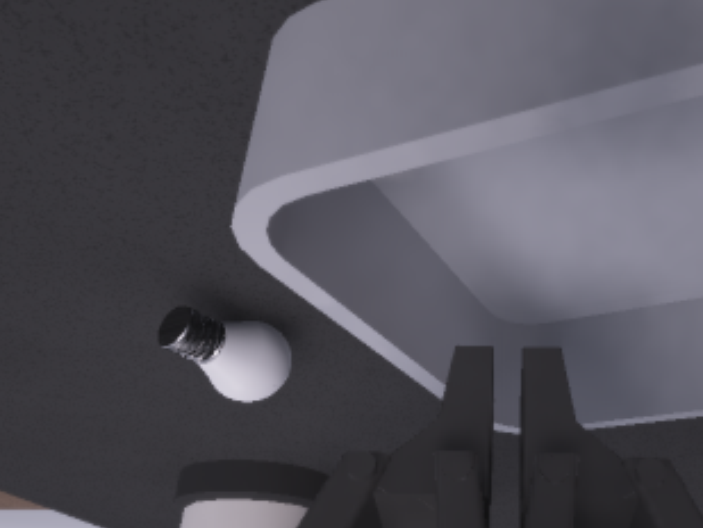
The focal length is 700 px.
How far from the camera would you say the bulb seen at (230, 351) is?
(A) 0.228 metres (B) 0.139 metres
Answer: A
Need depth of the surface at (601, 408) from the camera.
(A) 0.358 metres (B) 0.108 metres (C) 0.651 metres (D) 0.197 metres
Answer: D
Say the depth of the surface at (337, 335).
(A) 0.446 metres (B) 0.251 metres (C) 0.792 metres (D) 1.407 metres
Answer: B
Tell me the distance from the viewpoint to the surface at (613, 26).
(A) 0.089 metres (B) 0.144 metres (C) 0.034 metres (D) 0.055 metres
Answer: A
